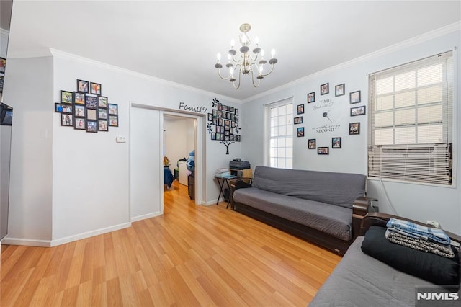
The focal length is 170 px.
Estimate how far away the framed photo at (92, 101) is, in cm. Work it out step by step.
Edge pixels: (91, 94), (91, 108)
Real size: about 21.0 cm
Apparent size = 108 - 94 = 14 px
Distance from the camera = focal length * real size / apparent size = 170 * 21.0 / 14 = 255.0 cm
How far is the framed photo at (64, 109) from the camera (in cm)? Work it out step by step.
Edge pixels: (54, 107), (72, 110)
Real size: about 24.8 cm
Apparent size = sqrt((72 - 54)^2 + (110 - 107)^2) = 18 px
Distance from the camera = focal length * real size / apparent size = 170 * 24.8 / 18 = 234.2 cm
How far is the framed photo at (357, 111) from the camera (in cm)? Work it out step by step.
Edge pixels: (350, 112), (365, 110)
Real size: about 23.7 cm
Apparent size = sqrt((365 - 350)^2 + (112 - 110)^2) = 15 px
Distance from the camera = focal length * real size / apparent size = 170 * 23.7 / 15 = 268.6 cm
